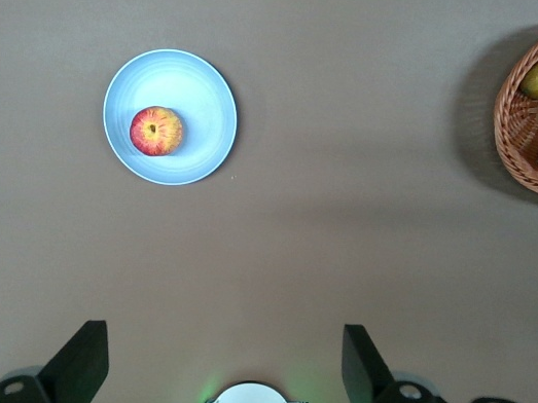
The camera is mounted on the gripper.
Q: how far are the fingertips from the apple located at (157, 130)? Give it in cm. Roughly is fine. Roughly 44 centimeters
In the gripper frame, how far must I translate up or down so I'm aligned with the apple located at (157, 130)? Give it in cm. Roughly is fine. 12 centimeters up
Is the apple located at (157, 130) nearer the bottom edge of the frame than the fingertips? No
